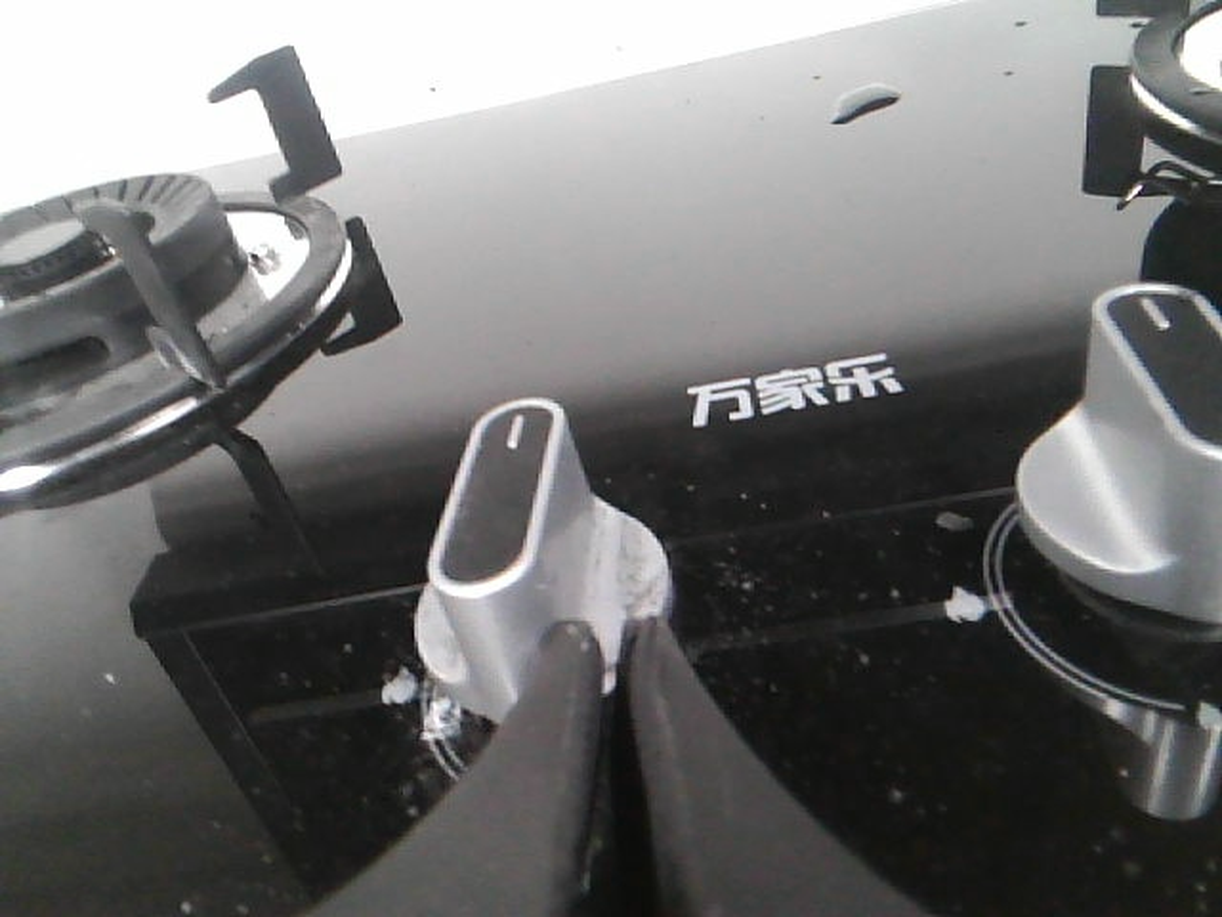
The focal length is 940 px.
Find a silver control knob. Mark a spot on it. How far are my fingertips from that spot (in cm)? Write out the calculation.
Where the fingertips would meet: at (608, 688), depth ≈ 11.6 cm
Silver control knob: at (531, 553), depth ≈ 13.1 cm
Forward = object depth − fingertip depth = 13.1 − 11.6 = 1.5 cm
Right of the fingertips ≈ -1.1 cm
Down from the fingertips ≈ -1.5 cm
Total distance = √(forward² + right² + down²) = √(1.5² + (-1.1)² + (-1.5)²) = 2.4 cm
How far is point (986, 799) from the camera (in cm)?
13.4
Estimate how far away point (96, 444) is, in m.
0.262
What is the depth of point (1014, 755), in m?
0.138
